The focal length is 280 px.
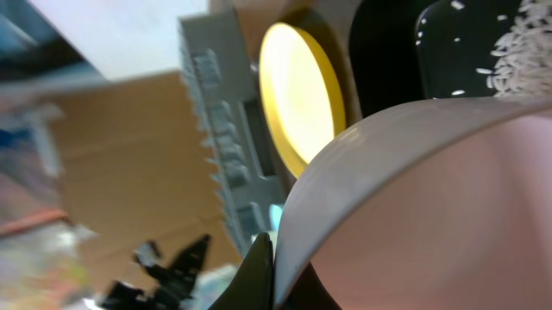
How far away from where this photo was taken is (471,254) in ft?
0.41

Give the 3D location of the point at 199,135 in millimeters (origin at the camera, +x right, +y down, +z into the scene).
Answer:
(-302, -74, 1148)

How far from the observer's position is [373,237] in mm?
125

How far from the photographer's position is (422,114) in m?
0.07

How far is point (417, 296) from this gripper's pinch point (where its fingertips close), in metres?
0.08

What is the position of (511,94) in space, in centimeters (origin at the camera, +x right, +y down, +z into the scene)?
(10.7, -2.7, 12.5)

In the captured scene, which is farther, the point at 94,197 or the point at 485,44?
the point at 94,197

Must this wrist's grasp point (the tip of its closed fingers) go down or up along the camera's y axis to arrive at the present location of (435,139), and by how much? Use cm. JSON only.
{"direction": "up", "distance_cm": 3.8}

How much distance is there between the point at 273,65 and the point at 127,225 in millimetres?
1009

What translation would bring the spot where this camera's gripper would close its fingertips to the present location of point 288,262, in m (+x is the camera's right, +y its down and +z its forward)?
(0.004, -0.009, -0.029)

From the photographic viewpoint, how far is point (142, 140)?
3.621ft

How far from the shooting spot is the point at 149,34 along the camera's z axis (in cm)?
79.1

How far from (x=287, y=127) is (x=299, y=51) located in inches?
4.78

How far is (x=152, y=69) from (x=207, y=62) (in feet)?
2.28

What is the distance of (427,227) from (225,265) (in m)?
1.17

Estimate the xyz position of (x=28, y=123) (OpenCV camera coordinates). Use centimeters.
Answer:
(-88.8, -10.9, 100.3)

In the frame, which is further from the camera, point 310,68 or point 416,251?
point 310,68

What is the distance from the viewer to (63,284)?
3.382 ft

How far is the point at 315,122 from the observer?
31.1cm

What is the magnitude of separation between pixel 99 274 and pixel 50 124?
59.3 cm

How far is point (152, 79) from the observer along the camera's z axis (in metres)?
1.11

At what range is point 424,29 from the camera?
0.515ft

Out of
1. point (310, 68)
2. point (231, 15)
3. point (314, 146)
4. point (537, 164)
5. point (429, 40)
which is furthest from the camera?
point (231, 15)

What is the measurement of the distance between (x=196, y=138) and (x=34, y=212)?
63.6 cm

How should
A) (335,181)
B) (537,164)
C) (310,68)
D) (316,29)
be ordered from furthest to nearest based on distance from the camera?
(310,68) → (316,29) → (537,164) → (335,181)

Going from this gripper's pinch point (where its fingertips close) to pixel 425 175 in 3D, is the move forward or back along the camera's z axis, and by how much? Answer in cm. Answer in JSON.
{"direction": "forward", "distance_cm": 2.4}

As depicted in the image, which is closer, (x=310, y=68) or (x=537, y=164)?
(x=537, y=164)
